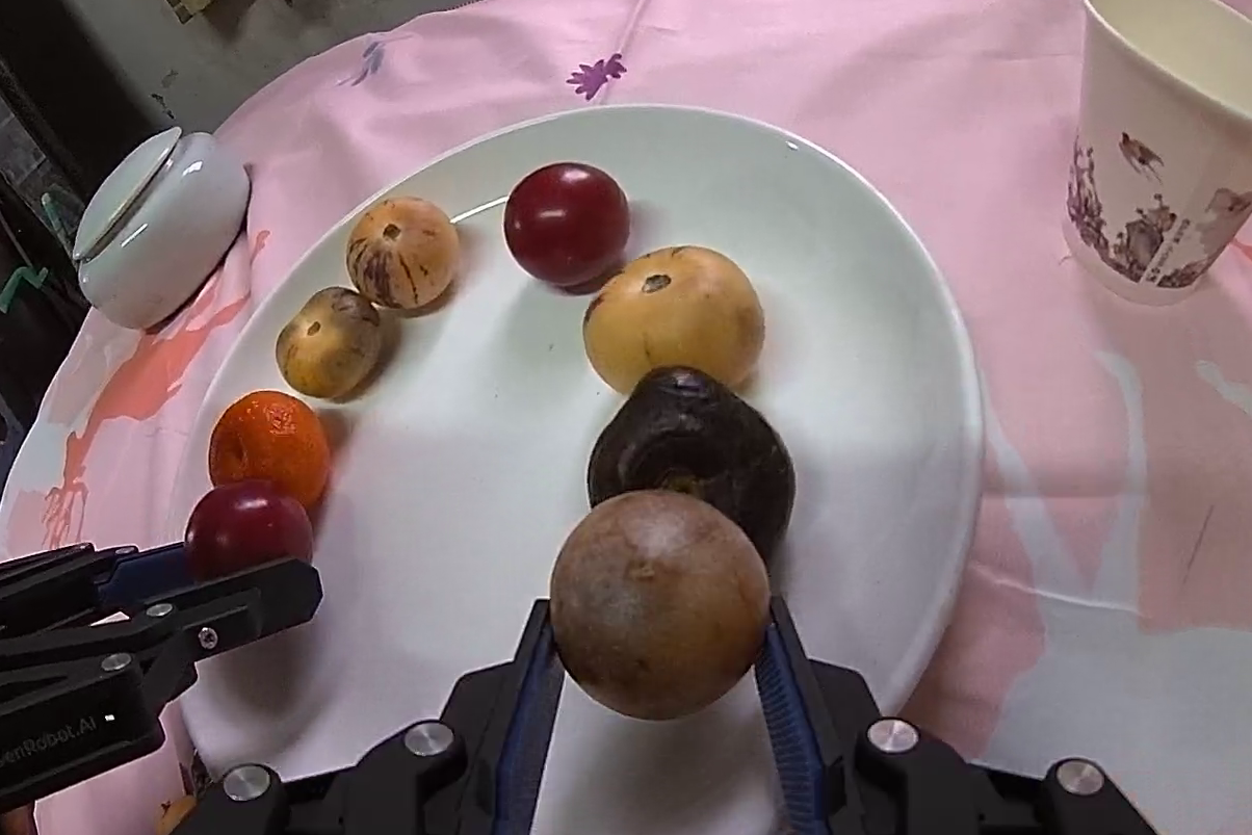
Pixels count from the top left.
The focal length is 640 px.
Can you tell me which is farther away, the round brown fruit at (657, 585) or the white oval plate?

the white oval plate

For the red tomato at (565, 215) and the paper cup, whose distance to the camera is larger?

the red tomato

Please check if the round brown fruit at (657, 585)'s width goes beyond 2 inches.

no

